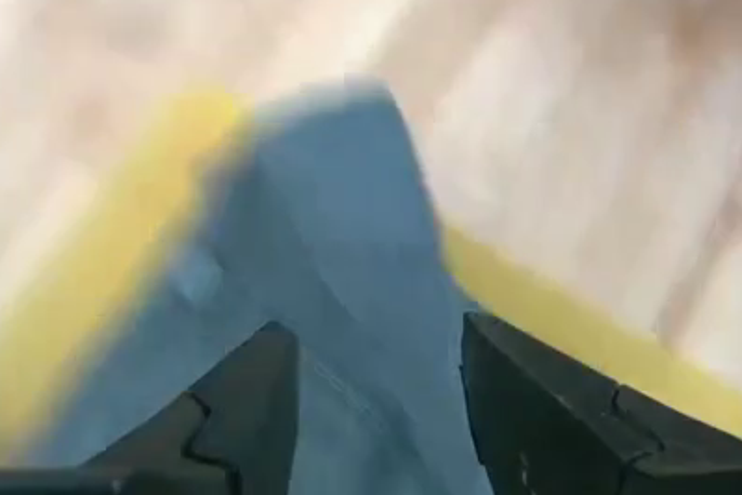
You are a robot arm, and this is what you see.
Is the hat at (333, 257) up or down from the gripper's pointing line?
down
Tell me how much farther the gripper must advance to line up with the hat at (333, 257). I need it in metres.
0.151
